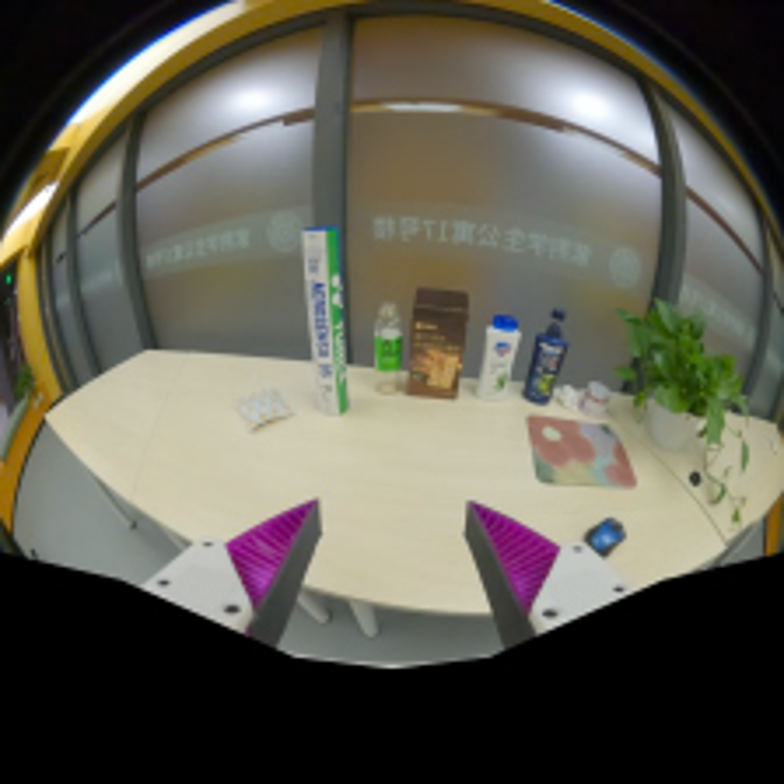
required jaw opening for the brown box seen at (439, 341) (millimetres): 113
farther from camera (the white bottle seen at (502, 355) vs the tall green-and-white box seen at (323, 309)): white bottle
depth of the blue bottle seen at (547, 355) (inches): 24.8
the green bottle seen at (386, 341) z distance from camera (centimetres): 66.2
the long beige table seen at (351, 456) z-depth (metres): 0.565
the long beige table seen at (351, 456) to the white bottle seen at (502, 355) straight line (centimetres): 38.7
